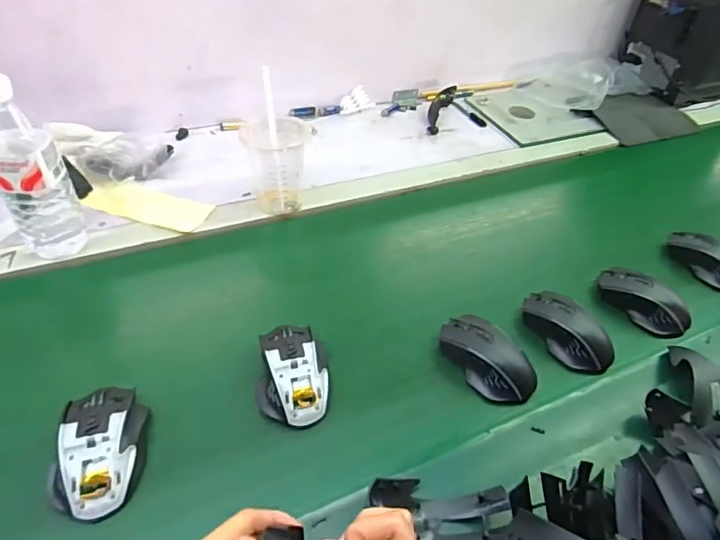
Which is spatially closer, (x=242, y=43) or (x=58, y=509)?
(x=58, y=509)

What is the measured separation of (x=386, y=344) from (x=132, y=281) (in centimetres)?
39.8

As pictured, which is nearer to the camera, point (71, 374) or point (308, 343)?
point (308, 343)

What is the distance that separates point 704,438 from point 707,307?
0.267m

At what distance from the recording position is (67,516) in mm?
455

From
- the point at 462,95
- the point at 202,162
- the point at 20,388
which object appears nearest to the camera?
the point at 20,388

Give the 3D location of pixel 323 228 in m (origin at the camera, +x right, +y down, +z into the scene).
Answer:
(-0.055, -0.067, 0.781)

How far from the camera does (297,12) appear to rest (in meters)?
0.835

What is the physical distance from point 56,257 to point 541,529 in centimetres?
63.1

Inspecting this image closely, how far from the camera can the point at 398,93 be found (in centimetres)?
102.1

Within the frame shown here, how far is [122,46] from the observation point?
2.591 ft

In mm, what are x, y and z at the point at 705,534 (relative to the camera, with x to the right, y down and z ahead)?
(259, 196, 380)

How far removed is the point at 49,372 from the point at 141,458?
0.338m

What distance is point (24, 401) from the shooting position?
0.719 m

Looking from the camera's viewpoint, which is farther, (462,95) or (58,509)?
(462,95)

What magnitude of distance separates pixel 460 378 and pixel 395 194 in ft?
1.109

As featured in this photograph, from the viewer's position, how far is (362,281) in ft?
2.438

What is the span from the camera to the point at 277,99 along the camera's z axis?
92.6 cm

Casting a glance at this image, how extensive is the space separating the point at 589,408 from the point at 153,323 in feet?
1.967

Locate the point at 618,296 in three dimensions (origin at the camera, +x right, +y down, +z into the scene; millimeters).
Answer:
(342, 34, 648)

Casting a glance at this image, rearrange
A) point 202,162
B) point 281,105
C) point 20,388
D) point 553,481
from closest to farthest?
point 553,481
point 20,388
point 202,162
point 281,105

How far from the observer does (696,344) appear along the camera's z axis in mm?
615

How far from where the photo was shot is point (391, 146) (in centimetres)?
92.3
